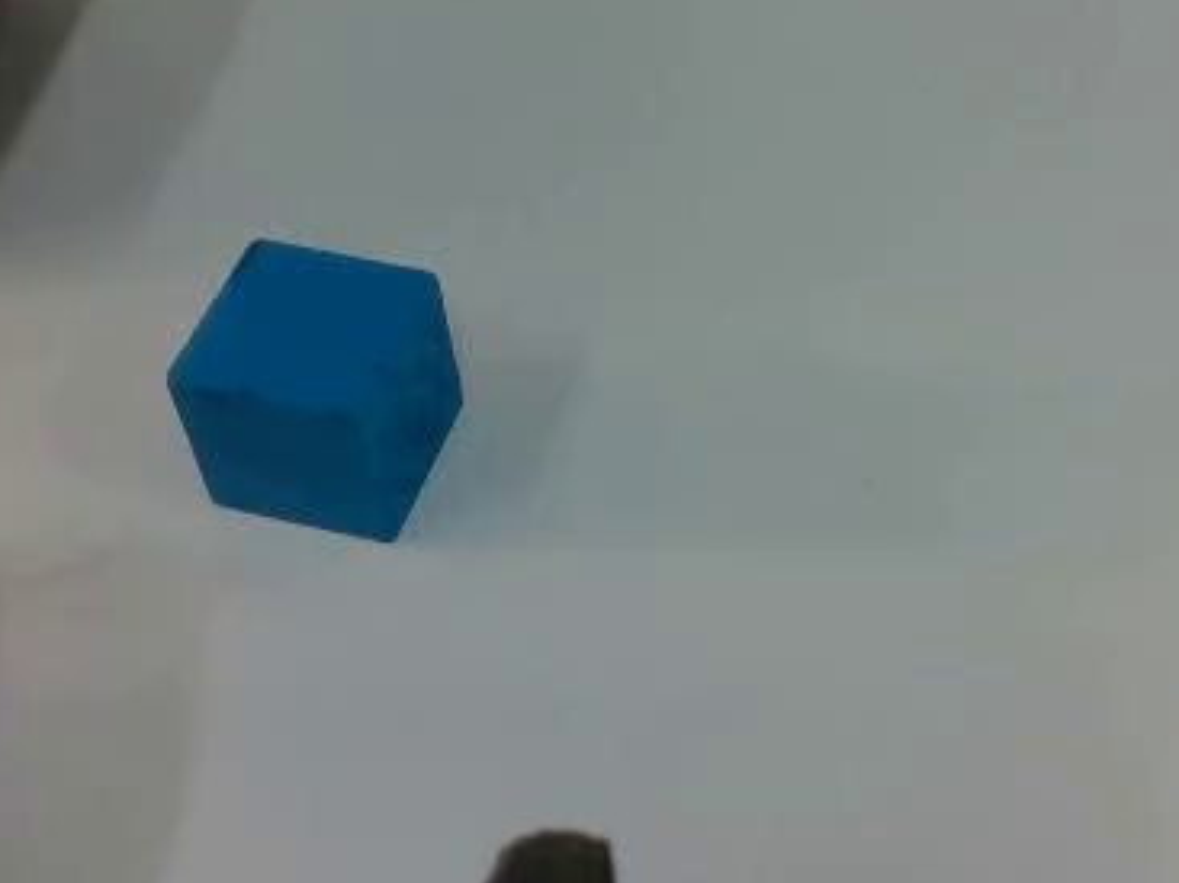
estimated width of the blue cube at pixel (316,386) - 7.3 centimeters
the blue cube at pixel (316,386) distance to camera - 45.0 centimeters
